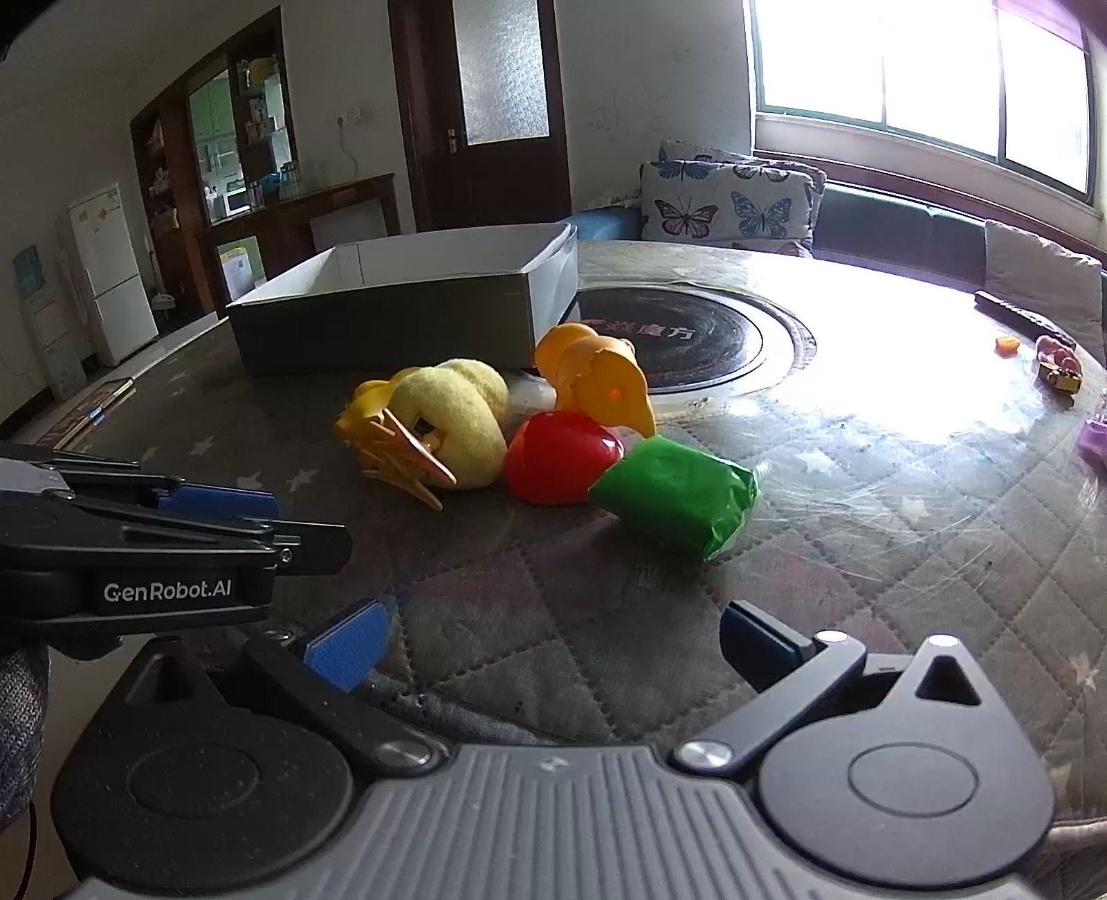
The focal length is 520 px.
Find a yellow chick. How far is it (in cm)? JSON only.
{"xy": [455, 404], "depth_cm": 22.8}
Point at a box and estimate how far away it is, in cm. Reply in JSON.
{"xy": [386, 304], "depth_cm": 33.8}
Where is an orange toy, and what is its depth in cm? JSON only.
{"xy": [593, 373], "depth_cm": 24.2}
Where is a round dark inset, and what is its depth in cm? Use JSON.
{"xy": [690, 342], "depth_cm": 39.0}
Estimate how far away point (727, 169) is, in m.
1.426
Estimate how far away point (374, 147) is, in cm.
216.2
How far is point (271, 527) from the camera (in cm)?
14.0
